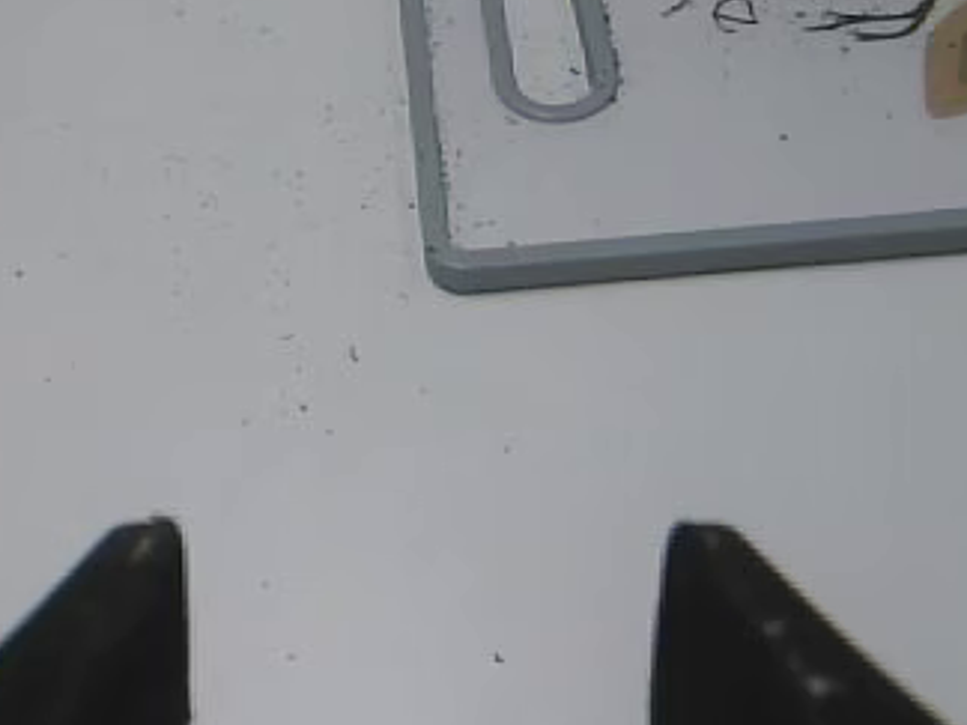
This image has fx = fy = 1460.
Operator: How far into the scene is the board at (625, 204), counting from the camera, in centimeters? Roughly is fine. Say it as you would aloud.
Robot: forty-three centimetres
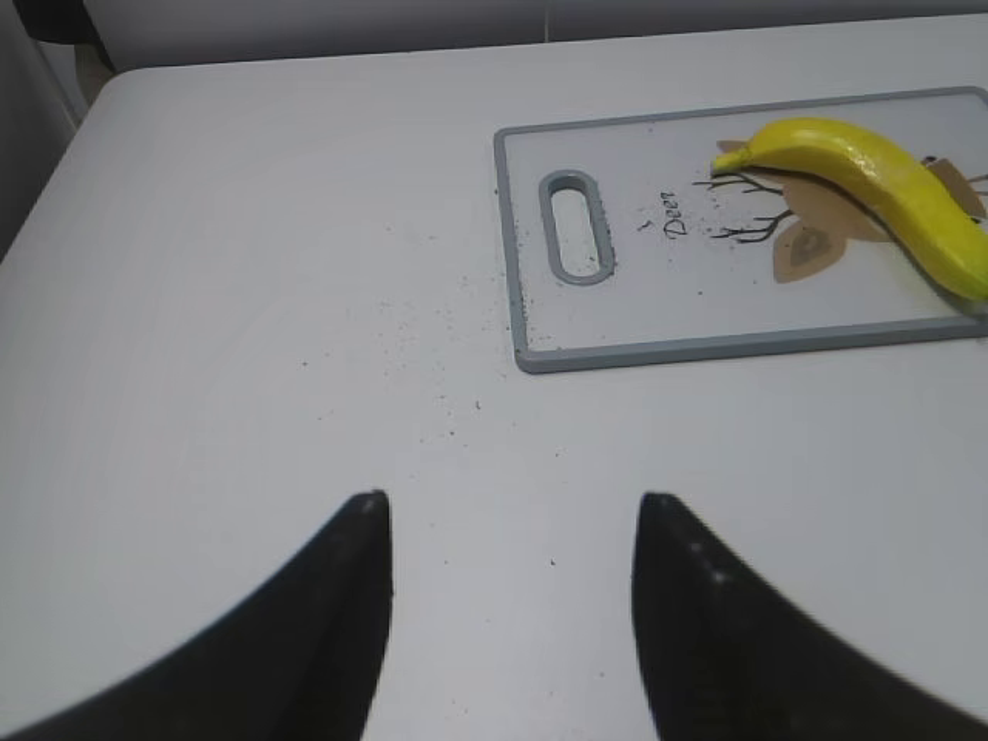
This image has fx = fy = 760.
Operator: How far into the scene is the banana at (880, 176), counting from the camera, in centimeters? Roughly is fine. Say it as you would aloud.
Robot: forty-six centimetres
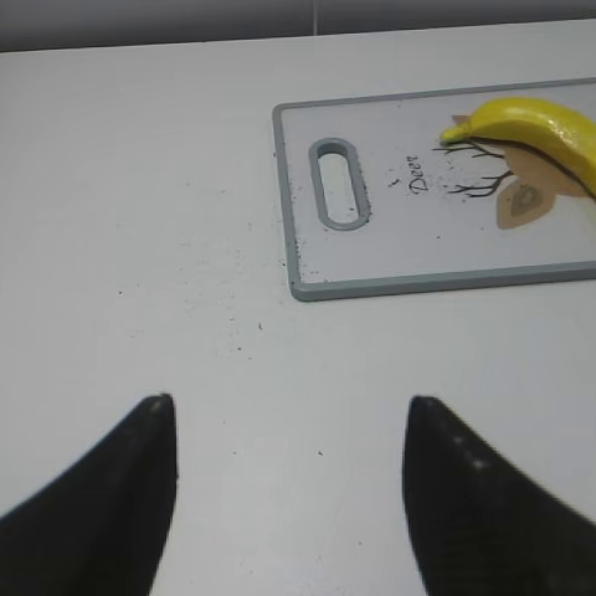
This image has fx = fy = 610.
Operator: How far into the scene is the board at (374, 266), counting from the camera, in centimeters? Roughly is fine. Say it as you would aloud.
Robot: forty-three centimetres
